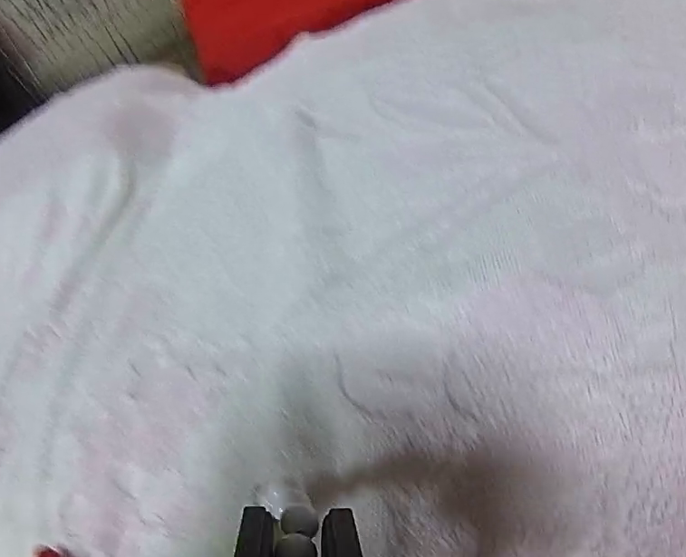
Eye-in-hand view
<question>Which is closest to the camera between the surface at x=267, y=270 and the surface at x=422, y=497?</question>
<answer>the surface at x=422, y=497</answer>
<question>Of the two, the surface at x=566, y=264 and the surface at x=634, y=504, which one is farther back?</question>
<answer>the surface at x=566, y=264</answer>
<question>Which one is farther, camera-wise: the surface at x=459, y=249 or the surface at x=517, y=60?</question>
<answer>the surface at x=517, y=60</answer>
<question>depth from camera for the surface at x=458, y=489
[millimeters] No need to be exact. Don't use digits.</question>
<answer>one hundred forty-four millimetres</answer>
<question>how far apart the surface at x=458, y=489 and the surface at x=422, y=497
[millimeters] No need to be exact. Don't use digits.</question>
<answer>ten millimetres</answer>
